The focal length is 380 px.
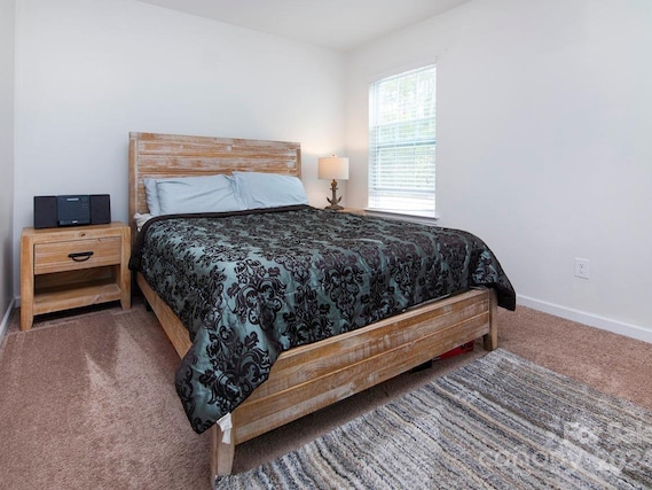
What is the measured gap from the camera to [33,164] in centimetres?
262

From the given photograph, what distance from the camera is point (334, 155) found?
4.16 m

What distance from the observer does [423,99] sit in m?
3.43

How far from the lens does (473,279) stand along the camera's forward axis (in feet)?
6.65

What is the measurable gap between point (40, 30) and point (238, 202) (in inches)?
69.5

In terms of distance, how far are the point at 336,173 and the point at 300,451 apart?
2.77m

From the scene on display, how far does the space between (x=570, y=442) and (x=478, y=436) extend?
0.32m

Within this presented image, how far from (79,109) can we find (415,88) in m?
2.76

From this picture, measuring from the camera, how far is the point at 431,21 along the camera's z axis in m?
3.28

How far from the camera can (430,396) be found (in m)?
1.67

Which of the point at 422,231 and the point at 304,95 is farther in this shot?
the point at 304,95

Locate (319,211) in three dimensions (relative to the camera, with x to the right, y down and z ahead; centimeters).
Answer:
(-6, -26, 302)

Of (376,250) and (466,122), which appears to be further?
(466,122)

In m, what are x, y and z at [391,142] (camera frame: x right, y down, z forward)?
(0.64, -1.00, 3.77)

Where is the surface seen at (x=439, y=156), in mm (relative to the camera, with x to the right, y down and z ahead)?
(977, -763, 3325)

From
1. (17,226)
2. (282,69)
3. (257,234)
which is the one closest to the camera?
(257,234)

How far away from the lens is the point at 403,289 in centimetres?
169

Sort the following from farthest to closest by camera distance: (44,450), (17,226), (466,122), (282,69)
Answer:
(282,69), (466,122), (17,226), (44,450)

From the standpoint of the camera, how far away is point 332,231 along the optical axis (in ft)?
6.80

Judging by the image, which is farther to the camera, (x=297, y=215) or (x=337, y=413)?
(x=297, y=215)

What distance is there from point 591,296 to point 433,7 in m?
2.46

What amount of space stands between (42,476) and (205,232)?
1.19 m

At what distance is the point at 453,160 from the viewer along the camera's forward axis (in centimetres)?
322
